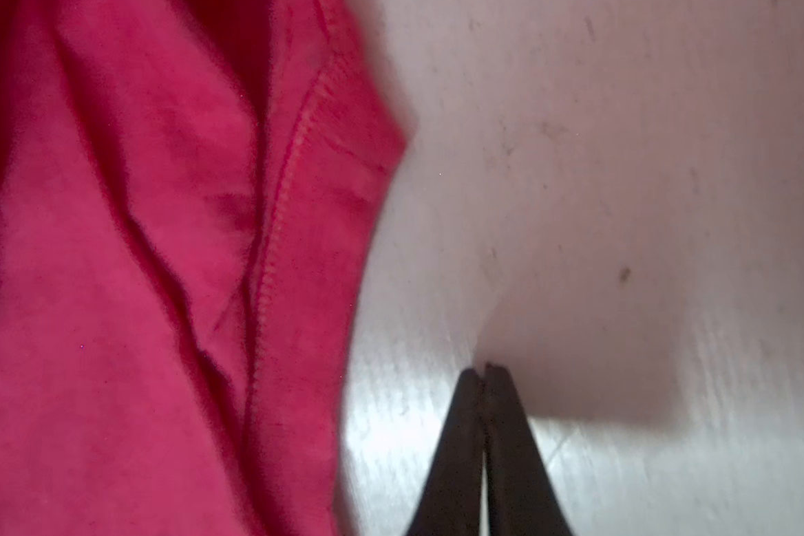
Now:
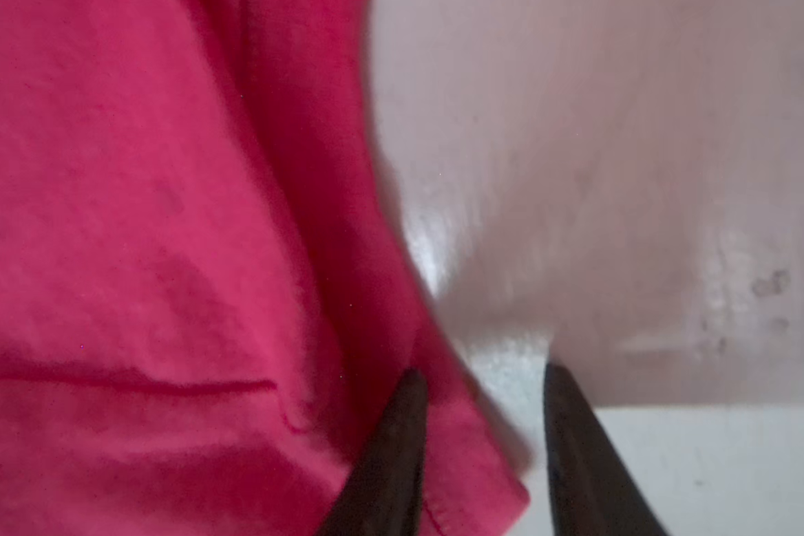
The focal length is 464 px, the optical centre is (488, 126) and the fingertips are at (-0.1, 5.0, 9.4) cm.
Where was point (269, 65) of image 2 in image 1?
[262, 447]
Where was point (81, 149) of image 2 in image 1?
[103, 506]
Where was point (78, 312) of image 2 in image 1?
out of view
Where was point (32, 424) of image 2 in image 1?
out of view
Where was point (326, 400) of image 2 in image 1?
out of view
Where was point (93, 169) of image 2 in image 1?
[109, 519]
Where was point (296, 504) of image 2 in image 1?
out of view
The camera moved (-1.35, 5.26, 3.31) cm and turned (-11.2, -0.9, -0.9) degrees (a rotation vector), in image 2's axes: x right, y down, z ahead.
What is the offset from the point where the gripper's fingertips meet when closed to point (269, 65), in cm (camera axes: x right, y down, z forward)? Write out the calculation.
Same point in image 1: (262, 447)
Lens distortion: small, but non-square pixels can throw off triangulation
Depth ~ 7.7 cm
Right of the camera = (x - centre x) * depth / focal length = (269 - 488) * 7.7 / 464 = -3.6 cm
Down from the camera = (y - centre y) * depth / focal length = (65 - 126) * 7.7 / 464 = -1.0 cm
From the fingertips = (right, down, depth) - fingertips = (-3.6, -1.0, 7.7) - (-0.1, 5.0, 9.4) = (-3.5, -6.0, -1.7) cm
Between the fingers? no
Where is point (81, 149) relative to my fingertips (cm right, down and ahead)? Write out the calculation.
Same point in image 1: (103, 506)
Lens distortion: small, but non-square pixels can throw off triangulation
Depth ~ 8.1 cm
Right of the camera = (x - centre x) * depth / focal length = (81 - 488) * 8.1 / 464 = -7.1 cm
Down from the camera = (y - centre y) * depth / focal length = (149 - 126) * 8.1 / 464 = 0.4 cm
From the fingertips = (right, down, depth) - fingertips = (-7.1, 0.4, 8.1) - (-0.1, 5.0, 9.4) = (-7.0, -4.6, -1.3) cm
Between the fingers? no
